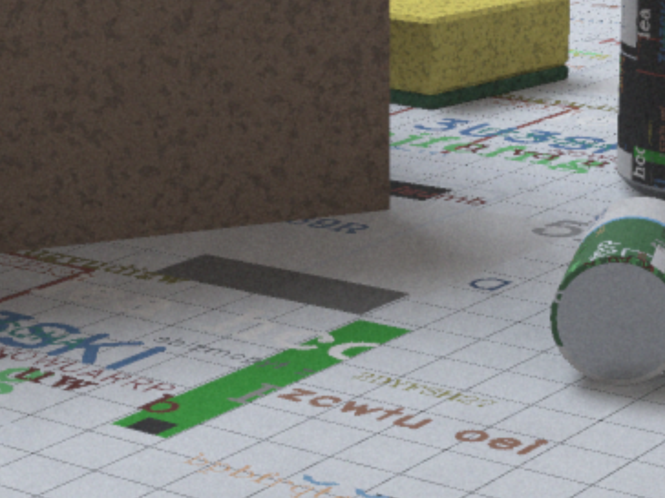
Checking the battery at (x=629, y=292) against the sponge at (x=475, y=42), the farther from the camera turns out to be the sponge.
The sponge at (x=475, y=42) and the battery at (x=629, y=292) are 35cm apart.
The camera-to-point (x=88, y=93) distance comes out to 66cm.
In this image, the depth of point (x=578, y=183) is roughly 74cm.
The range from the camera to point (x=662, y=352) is 53cm.
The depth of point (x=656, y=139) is 71cm.
